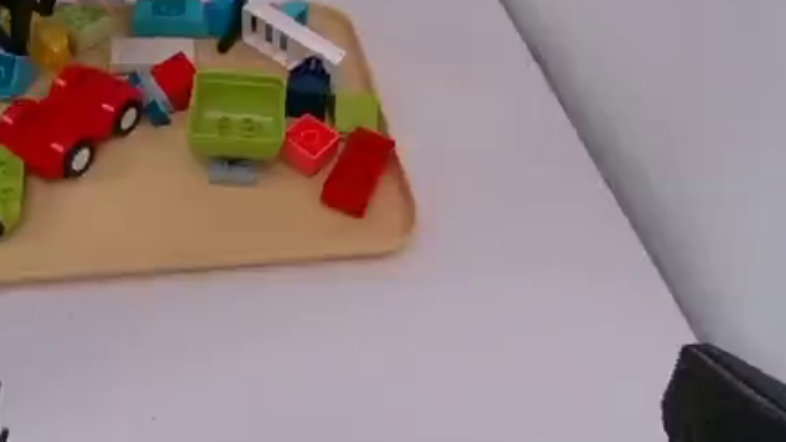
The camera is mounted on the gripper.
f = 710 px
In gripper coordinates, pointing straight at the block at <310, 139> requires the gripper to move down.
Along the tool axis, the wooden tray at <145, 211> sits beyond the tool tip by 13 inches.
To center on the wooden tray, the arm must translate left.
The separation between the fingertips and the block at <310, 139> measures 16 inches.
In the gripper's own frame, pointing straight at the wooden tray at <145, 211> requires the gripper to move down.
